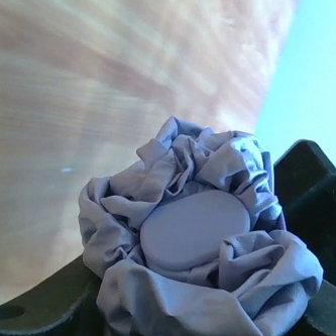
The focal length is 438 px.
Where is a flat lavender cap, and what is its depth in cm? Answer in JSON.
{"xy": [194, 227], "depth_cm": 9.7}
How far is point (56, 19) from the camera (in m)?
0.17
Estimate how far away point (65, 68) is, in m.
0.19
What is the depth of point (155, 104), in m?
0.30
